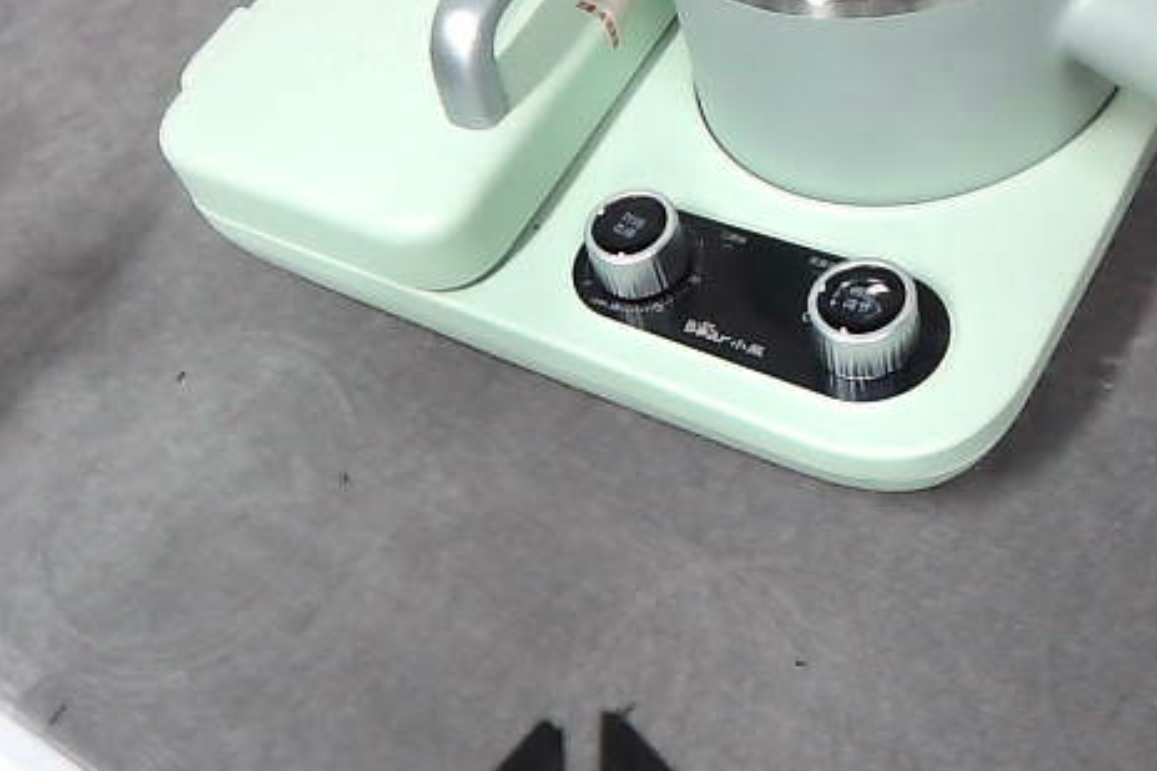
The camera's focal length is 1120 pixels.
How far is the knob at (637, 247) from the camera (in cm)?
40.5
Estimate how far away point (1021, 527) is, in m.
0.374
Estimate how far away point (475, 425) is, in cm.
45.5
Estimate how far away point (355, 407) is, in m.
0.477
